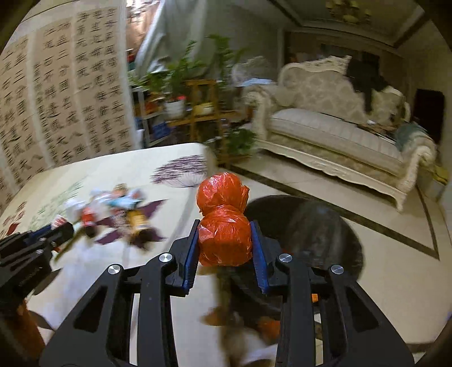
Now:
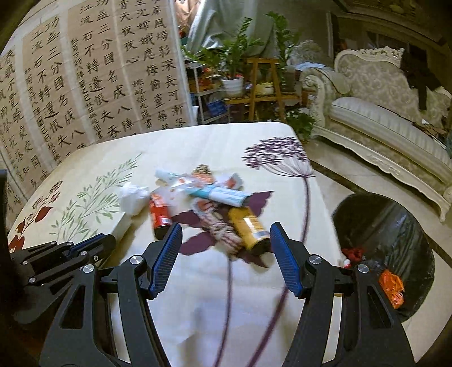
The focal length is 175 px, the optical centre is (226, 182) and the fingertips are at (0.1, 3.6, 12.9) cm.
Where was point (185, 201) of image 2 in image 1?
[106, 210]
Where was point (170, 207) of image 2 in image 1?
[95, 214]
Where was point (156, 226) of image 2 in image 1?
[85, 226]
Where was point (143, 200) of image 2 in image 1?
[80, 211]
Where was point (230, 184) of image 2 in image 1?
[136, 196]
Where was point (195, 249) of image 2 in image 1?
[107, 241]
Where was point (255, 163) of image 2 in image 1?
[160, 179]
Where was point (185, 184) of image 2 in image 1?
[104, 197]
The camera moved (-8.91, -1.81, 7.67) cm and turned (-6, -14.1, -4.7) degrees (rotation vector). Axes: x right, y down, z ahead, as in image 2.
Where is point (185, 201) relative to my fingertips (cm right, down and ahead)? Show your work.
In image 1: (106, 210)
Lens distortion: too large to triangulate
Depth ≈ 20.2 cm
Right of the camera ≈ -4.9 cm
Down from the camera ≈ 2.3 cm
From the fingertips = (right, down, depth) - fingertips = (-4.9, 2.3, 20.2) - (0.1, 3.6, 12.9) = (-5.0, -1.3, 7.3) cm
Would closing now pinch that exact spot? no
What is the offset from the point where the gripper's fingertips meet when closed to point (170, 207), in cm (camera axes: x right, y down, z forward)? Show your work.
In image 1: (95, 214)
Lens distortion: too large to triangulate
Depth ≈ 20.0 cm
Right of the camera ≈ -6.7 cm
Down from the camera ≈ 3.0 cm
From the fingertips = (right, down, depth) - fingertips = (-6.7, 3.0, 20.0) - (0.1, 3.6, 12.9) = (-6.8, -0.6, 7.1) cm
Would closing now pinch that exact spot? no
